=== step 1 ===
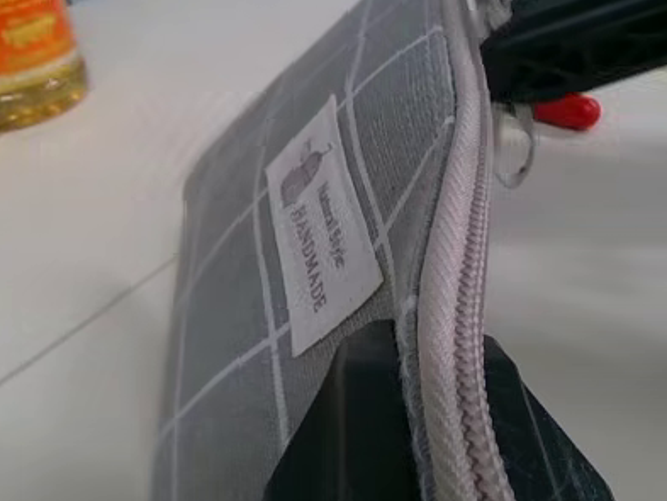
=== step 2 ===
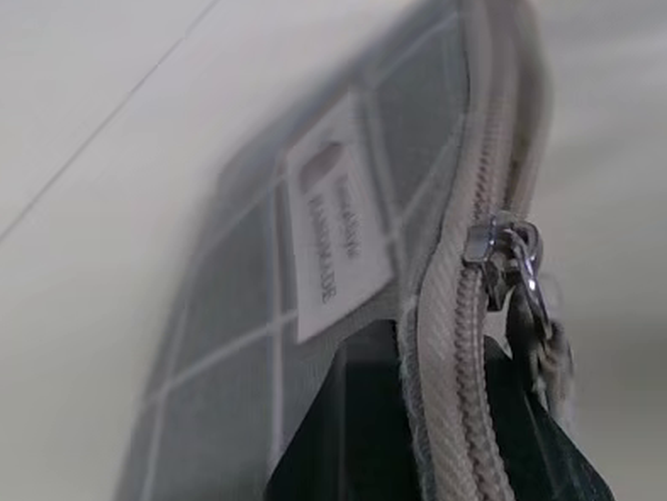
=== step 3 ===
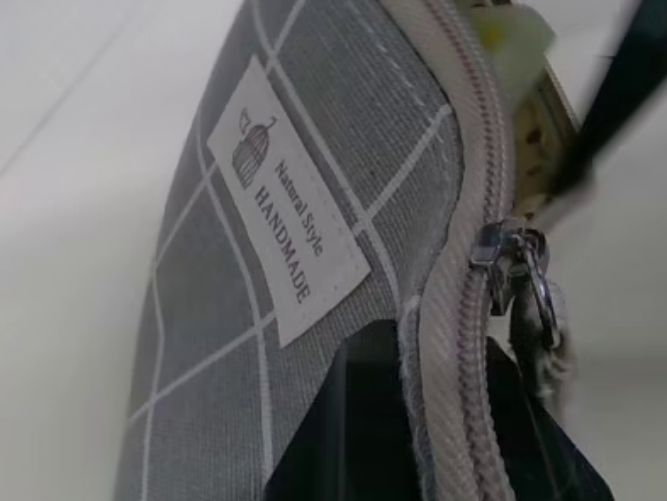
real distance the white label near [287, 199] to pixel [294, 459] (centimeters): 6.9
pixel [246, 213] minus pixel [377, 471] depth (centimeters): 8.2
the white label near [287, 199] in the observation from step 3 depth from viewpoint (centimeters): 13.1
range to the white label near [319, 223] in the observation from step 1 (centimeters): 13.7
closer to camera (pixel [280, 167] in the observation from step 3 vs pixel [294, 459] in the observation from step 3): pixel [294, 459] in the observation from step 3
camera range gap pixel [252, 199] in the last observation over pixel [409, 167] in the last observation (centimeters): 4.5
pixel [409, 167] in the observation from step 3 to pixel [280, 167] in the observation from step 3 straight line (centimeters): 4.3
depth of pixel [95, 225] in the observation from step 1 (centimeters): 31.1
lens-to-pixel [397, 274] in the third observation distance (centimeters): 9.9
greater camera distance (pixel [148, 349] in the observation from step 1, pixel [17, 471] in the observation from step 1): pixel [148, 349] in the observation from step 1
